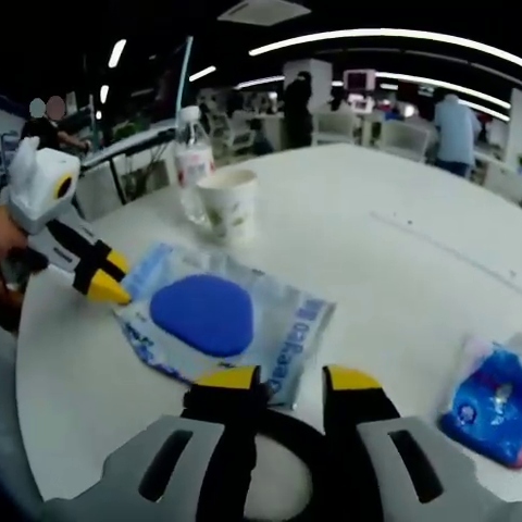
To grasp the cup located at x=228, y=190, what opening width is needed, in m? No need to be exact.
Close to 0.06 m.
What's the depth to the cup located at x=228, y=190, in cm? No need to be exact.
23 cm, roughly.
